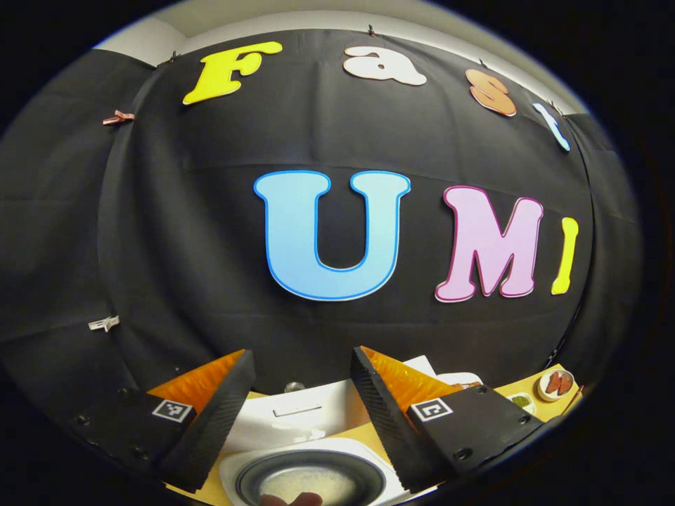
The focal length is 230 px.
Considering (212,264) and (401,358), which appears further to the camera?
(401,358)

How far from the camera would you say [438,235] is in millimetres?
466

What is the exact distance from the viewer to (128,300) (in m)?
0.423

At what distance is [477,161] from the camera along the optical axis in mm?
439

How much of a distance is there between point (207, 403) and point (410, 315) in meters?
0.486

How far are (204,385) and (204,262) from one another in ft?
1.451

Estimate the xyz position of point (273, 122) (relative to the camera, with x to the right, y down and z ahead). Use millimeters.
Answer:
(-132, -348, 428)

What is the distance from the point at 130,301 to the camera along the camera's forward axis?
0.426m

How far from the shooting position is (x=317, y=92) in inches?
16.63

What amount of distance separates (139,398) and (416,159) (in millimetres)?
569

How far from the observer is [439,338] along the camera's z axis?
0.497 meters

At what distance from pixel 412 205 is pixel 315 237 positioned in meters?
0.224

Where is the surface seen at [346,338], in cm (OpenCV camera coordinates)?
(2.8, 22.5, 49.2)

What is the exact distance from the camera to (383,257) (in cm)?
47.0

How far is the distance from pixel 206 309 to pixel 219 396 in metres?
0.470

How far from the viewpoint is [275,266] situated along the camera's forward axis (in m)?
0.466

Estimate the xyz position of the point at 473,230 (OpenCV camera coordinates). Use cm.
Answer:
(32.3, -5.9, 45.9)

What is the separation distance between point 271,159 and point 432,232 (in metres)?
0.394

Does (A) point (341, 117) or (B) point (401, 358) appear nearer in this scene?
(A) point (341, 117)

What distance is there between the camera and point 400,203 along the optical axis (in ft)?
1.501
